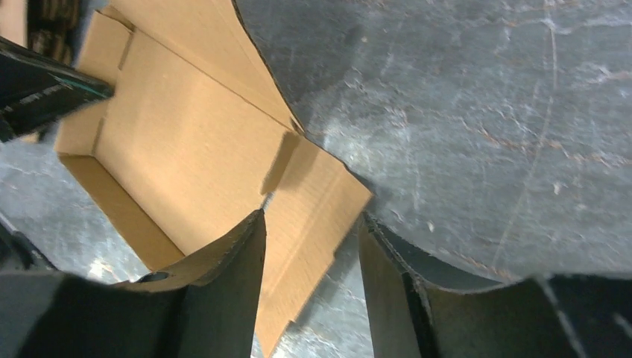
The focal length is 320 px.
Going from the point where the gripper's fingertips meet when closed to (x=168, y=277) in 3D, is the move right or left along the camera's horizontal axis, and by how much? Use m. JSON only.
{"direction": "left", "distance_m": 0.032}

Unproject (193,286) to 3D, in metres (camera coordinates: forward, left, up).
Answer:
(0.067, 0.025, -0.022)

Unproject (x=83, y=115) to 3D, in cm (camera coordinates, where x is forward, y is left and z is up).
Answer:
(28.2, 20.4, 5.7)

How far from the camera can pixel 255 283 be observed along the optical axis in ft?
0.436

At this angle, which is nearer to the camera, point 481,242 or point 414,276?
point 414,276

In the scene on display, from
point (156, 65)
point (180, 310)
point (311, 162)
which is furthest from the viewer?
point (156, 65)

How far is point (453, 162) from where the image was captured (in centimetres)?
16.1

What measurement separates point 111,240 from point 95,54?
0.165m

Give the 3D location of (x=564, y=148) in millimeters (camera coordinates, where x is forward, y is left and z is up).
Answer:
(140, -110, 14)

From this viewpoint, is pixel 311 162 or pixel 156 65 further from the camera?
pixel 156 65

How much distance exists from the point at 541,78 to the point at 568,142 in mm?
31

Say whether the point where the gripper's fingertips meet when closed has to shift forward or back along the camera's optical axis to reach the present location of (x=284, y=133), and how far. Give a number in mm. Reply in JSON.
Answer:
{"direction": "forward", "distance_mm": 41}

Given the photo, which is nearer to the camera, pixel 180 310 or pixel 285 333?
pixel 180 310

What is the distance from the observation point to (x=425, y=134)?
0.549 ft

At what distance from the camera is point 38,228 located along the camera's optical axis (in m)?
0.366

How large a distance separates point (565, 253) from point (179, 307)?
15.9 cm

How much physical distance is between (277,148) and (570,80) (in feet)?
0.505

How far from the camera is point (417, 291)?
7.1cm

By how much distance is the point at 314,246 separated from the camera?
199 millimetres

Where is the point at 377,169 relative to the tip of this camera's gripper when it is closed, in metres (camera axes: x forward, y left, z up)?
(0.030, -0.037, 0.023)

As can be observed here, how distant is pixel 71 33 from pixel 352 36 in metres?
0.306

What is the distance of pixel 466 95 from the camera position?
0.518 feet

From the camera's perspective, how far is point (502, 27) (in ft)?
0.492

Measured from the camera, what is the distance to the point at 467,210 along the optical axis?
15.9 cm

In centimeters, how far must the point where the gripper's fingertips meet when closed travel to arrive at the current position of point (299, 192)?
5.4

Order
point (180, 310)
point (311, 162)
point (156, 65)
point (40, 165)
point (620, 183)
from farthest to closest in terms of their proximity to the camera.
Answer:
point (40, 165) > point (156, 65) > point (311, 162) > point (620, 183) > point (180, 310)

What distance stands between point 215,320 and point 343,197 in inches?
4.66
